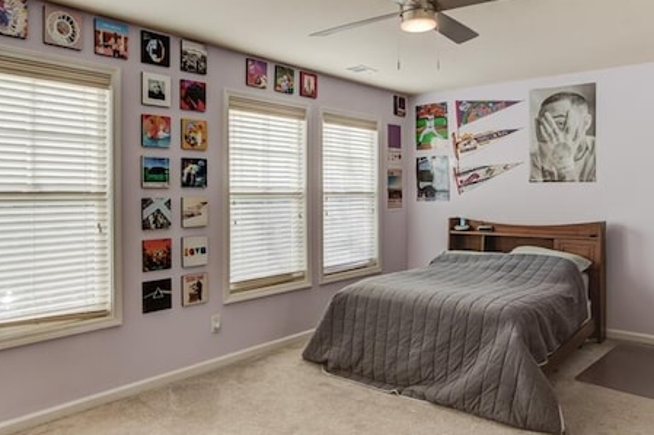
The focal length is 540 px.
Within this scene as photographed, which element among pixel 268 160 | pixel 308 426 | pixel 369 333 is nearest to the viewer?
pixel 308 426

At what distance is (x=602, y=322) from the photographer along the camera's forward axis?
14.7ft

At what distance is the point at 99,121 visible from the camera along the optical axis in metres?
3.30

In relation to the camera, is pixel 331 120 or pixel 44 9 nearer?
pixel 44 9

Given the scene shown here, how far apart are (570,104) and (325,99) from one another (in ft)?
7.09

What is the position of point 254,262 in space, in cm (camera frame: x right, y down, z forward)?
(-57, 35, 428)

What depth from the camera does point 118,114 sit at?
3.34 m

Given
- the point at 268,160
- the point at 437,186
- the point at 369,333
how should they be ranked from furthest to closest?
the point at 437,186 → the point at 268,160 → the point at 369,333

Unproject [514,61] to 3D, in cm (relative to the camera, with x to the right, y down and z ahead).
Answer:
(150, -124, 425)

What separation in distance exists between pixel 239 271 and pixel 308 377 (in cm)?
97

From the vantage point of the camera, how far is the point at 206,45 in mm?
3813

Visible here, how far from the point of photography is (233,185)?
13.5ft

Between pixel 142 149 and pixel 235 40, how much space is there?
3.23 feet

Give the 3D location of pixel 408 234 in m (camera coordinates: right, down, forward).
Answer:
(0.88, 0.19, 5.86)

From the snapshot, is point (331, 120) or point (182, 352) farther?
point (331, 120)

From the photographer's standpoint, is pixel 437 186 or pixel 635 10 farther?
pixel 437 186

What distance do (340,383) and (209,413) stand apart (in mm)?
890

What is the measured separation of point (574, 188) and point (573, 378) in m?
1.82

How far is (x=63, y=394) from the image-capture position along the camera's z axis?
316 cm

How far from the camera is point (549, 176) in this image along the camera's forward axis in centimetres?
487

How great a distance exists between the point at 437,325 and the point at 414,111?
119 inches

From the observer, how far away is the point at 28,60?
116 inches

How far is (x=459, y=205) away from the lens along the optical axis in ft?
17.9
